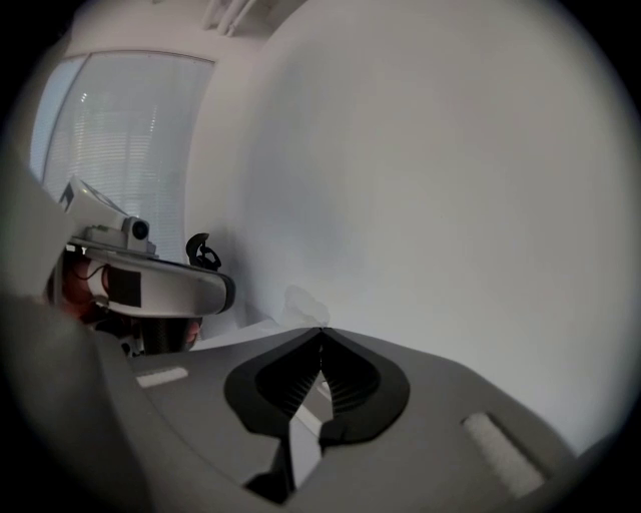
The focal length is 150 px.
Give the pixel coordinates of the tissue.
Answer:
(299, 301)

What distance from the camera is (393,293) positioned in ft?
0.762

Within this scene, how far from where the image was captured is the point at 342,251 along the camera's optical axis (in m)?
0.298

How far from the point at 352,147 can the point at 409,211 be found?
0.531ft

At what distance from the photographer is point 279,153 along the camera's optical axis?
417mm

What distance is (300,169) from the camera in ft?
1.161

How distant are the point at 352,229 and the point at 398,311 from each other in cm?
16.4

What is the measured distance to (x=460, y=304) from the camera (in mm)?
158

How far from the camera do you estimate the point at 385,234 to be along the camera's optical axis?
0.231m

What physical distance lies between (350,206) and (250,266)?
576 millimetres

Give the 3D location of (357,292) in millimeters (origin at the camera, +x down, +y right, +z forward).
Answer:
(72, 68, 285)

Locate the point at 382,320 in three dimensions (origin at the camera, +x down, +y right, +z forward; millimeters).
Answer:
(119, 109, 252)

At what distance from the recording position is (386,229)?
228 millimetres

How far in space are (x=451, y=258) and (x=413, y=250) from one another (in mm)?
54

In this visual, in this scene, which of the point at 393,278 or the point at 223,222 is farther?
the point at 223,222

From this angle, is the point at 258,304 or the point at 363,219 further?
the point at 258,304

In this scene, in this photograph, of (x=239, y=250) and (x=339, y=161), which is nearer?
(x=339, y=161)

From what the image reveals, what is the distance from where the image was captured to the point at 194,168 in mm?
741
